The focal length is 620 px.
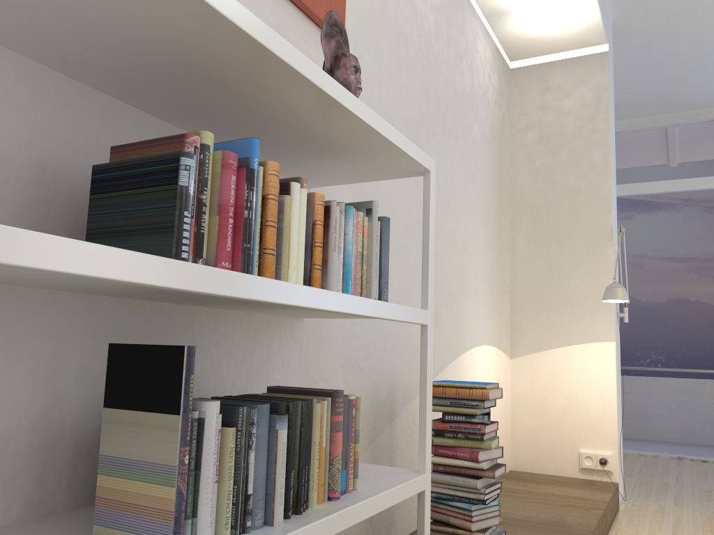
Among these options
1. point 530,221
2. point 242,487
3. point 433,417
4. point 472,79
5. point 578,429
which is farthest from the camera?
point 530,221

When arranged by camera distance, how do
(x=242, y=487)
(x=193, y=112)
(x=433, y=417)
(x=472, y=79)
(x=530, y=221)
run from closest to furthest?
(x=242, y=487) → (x=193, y=112) → (x=433, y=417) → (x=472, y=79) → (x=530, y=221)

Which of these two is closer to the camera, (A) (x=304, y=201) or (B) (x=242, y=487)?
(B) (x=242, y=487)

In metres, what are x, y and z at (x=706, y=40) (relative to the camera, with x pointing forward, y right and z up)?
(5.05, 2.86, 1.86)

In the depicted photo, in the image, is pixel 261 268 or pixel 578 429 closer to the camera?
pixel 261 268

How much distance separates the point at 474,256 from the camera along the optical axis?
3791mm

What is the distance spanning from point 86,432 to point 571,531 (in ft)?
7.90

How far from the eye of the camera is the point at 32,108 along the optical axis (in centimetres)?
121

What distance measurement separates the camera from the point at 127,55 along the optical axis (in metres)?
1.18

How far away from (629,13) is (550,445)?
3.28 m

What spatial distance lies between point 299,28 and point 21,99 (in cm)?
112

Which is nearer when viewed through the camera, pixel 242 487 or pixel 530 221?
pixel 242 487

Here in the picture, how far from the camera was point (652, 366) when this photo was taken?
1142cm

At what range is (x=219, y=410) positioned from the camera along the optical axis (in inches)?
45.2

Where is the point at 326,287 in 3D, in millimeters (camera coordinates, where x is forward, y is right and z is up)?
(1405, -69, -45)

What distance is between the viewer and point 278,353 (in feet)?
6.31

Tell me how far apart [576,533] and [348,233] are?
2.15 meters

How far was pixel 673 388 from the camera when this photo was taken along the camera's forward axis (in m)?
7.25

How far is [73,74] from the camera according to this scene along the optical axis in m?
1.27

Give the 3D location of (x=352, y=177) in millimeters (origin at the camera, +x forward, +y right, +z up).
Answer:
(1962, -14, 287)

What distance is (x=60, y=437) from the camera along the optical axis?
4.07 feet

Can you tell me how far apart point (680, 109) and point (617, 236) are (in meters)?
2.76

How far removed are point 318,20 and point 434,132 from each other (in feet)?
4.00
